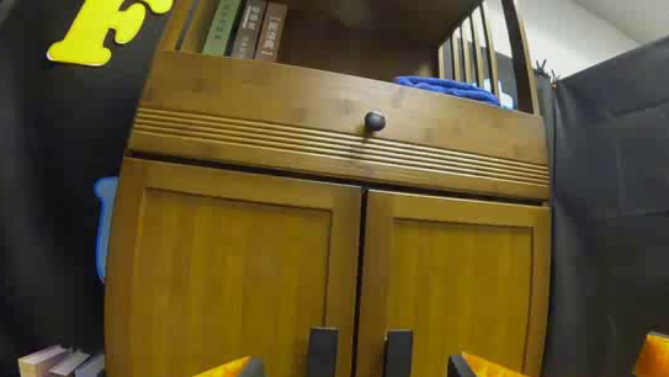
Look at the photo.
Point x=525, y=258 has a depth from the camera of 50 cm.
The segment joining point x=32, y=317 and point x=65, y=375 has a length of 38 cm.
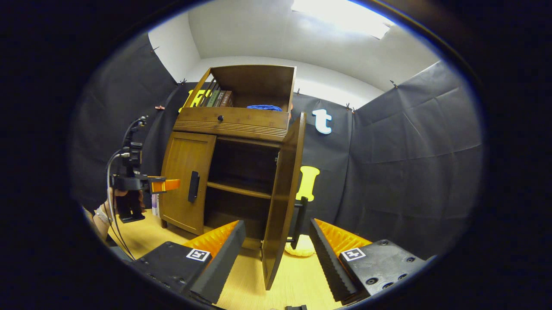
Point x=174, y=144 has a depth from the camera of 50 cm.
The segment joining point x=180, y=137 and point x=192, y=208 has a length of 36 cm.
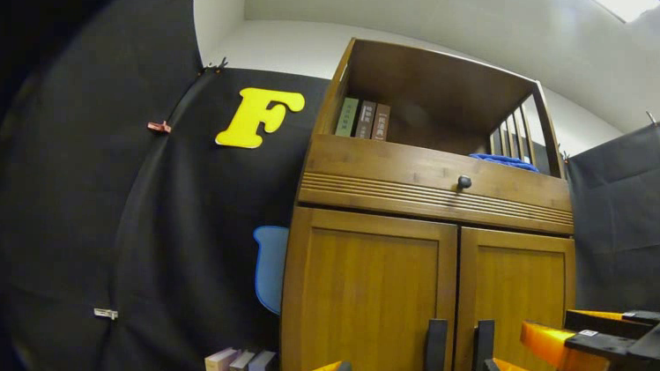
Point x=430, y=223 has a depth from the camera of 45 cm.
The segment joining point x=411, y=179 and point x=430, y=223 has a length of 10 cm.
